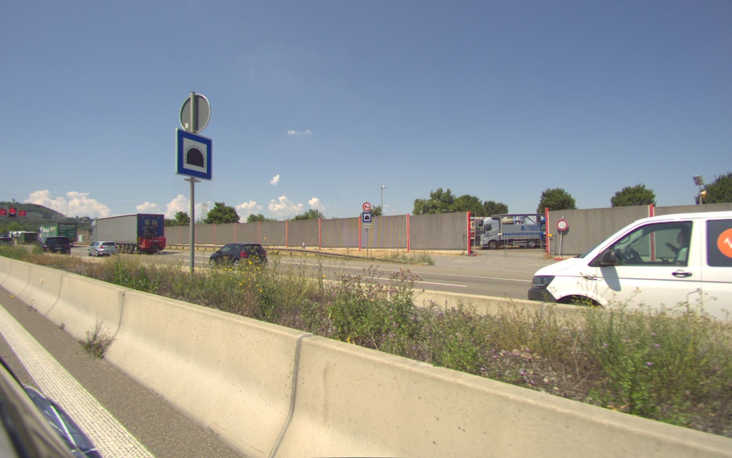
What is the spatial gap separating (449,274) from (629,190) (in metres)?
63.5

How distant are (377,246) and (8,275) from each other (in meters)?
28.7

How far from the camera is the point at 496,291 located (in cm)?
1194

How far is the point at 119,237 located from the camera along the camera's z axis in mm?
40832

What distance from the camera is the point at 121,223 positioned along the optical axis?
40.5 metres

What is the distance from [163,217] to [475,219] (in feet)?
99.8

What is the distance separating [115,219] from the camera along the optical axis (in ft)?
137

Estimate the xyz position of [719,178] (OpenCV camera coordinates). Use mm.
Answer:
(54936, -7260, 58095)

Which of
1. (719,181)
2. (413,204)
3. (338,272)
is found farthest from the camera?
(719,181)

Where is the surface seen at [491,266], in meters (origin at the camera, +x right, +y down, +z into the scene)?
(8.17, 2.32, 23.73)

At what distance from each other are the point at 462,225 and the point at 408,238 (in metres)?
5.55

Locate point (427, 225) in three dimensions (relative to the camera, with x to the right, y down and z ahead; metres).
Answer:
(5.96, -0.18, 33.63)

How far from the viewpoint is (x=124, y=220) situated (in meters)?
40.0

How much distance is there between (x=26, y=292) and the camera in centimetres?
879

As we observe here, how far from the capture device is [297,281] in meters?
14.6

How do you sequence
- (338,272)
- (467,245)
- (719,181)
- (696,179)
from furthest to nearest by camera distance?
(719,181) > (467,245) > (696,179) > (338,272)

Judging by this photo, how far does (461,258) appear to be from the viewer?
2850 cm

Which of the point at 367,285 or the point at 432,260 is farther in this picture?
the point at 432,260

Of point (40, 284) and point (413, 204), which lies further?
point (413, 204)

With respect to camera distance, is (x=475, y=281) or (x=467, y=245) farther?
(x=467, y=245)

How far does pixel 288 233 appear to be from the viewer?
46.6m

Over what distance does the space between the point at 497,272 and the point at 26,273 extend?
18383mm

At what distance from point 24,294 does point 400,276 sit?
12.7 m
